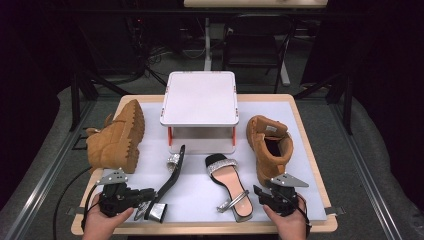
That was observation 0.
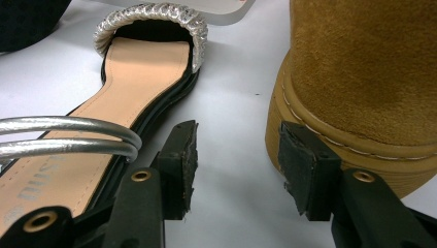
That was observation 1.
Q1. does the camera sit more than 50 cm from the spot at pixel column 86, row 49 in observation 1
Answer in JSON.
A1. {"estimate": false}

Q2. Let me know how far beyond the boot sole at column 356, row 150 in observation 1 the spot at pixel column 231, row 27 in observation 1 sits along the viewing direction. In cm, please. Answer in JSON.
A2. {"estimate_cm": 13.3}

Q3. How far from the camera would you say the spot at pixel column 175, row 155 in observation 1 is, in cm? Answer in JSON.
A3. {"estimate_cm": 7.3}

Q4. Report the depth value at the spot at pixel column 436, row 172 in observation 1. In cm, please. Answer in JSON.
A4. {"estimate_cm": 9.0}

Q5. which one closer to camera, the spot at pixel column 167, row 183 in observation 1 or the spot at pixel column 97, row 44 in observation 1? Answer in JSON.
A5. {"estimate": "spot at pixel column 167, row 183 in observation 1"}

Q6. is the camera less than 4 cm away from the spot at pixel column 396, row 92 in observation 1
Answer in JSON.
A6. {"estimate": false}

